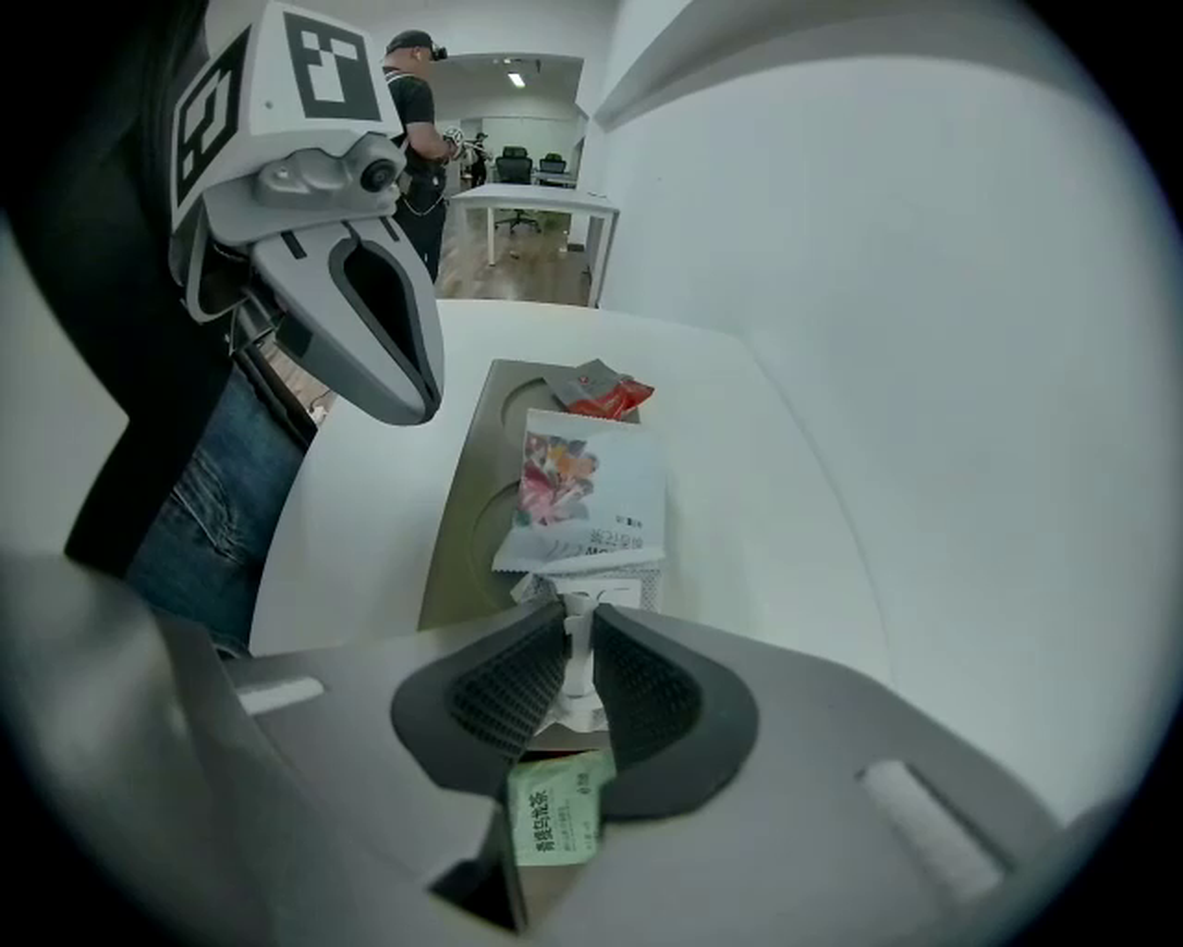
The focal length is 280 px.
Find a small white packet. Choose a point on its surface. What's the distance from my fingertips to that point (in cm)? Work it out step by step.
Where the fingertips would meet: pixel (569, 600), depth ~ 10.7 cm
Small white packet: pixel (594, 478), depth ~ 15.1 cm
Ahead = object depth - fingertip depth = 15.1 - 10.7 = 4.4 cm
Right of the fingertips ~ 1.1 cm
Down from the fingertips ~ -4.8 cm
Straight-line distance = sqrt(ahead**2 + right**2 + down**2) = sqrt(4.4**2 + 1.1**2 + (-4.8)**2) = 6.6 cm
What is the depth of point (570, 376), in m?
0.211
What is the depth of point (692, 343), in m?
0.417
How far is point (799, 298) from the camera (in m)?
0.332
